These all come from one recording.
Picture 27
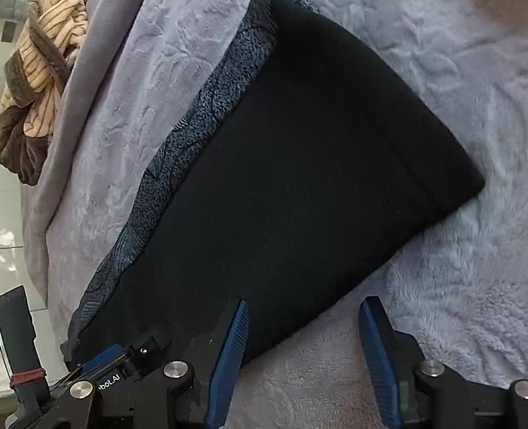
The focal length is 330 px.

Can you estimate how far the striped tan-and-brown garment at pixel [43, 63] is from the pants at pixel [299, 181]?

55.8cm

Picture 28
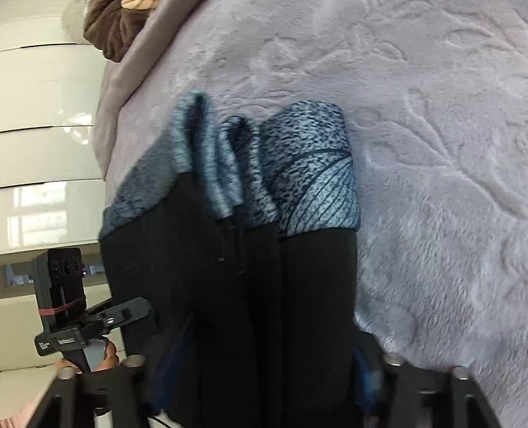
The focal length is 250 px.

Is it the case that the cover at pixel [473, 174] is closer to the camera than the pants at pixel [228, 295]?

Yes

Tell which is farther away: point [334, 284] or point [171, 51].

Point [171, 51]

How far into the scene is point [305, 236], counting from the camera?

8.0cm

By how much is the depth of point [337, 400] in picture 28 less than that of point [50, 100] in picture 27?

42.3cm

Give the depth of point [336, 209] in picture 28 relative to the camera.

8.0cm

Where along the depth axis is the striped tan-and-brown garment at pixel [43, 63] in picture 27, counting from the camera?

43.3cm

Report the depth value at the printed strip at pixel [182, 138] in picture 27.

20.7cm

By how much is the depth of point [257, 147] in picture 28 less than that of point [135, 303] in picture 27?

17.0cm

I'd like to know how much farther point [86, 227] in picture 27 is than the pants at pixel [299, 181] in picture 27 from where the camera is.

22.8cm

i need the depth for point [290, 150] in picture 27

14.8cm

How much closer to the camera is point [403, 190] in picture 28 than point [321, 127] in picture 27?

5.7cm

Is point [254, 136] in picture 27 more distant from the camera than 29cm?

No

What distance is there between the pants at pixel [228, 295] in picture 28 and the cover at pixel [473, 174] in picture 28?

9.6cm

